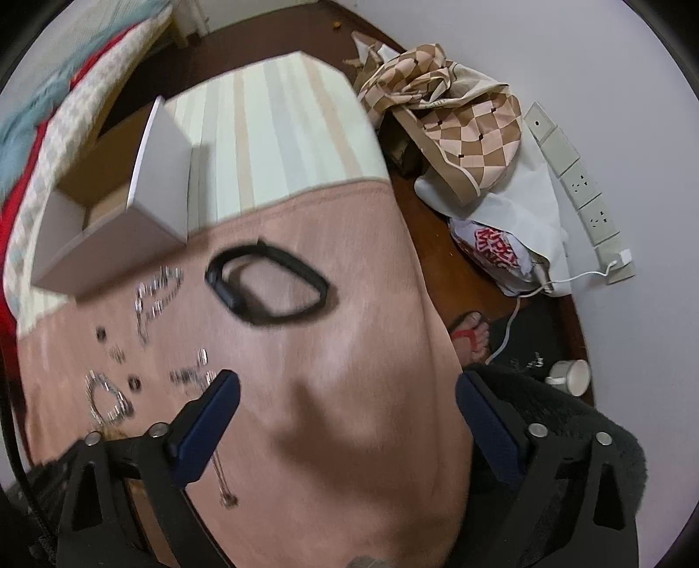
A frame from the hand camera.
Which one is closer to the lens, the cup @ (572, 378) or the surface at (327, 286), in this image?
The surface at (327, 286), it seems.

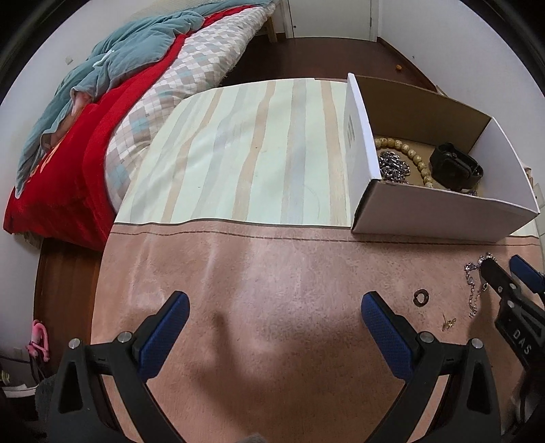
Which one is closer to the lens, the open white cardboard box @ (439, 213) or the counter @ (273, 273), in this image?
The open white cardboard box, it seems.

